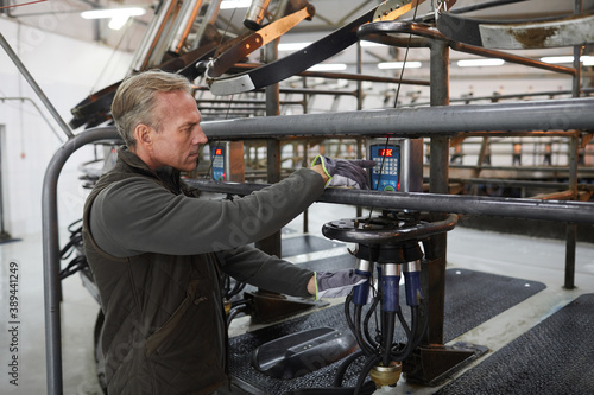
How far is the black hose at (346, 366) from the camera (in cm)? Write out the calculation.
Endpoints: (360, 350), (334, 386)
Actual size ≈ 13.3 cm
Size in the image = √((360 - 334)² + (386 - 350)²) = 44 px
Focal length ≈ 470 px
Distance from the camera = focal length × actual size / size in the image = 470 × 13.3 / 44 = 142.1 cm
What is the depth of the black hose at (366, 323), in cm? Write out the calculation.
Endpoints: (373, 298), (376, 349)
Actual size ≈ 13.5 cm
Size in the image = √((376 - 373)² + (349 - 298)²) = 51 px
Distance from the camera = focal length × actual size / size in the image = 470 × 13.5 / 51 = 124.4 cm
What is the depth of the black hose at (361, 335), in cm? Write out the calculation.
Endpoints: (355, 305), (370, 356)
Actual size ≈ 13.8 cm
Size in the image = √((370 - 355)² + (356 - 305)²) = 53 px
Distance from the camera = focal length × actual size / size in the image = 470 × 13.8 / 53 = 122.4 cm
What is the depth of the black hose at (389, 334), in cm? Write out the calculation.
Endpoints: (389, 311), (388, 365)
Actual size ≈ 13.7 cm
Size in the image = √((389 - 388)² + (365 - 311)²) = 54 px
Distance from the camera = focal length × actual size / size in the image = 470 × 13.7 / 54 = 119.2 cm
